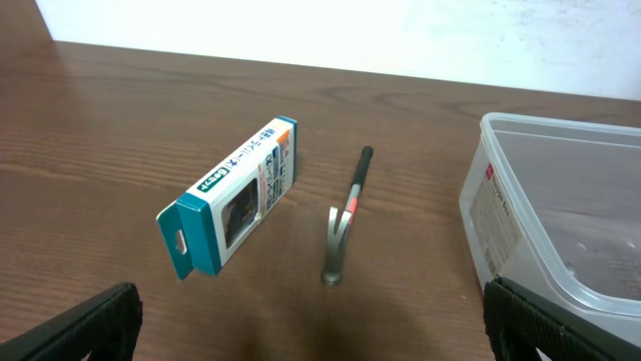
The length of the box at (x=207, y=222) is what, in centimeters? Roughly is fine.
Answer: 14
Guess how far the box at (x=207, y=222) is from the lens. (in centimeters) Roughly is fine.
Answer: 22
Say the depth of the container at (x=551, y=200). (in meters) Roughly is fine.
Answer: 0.33
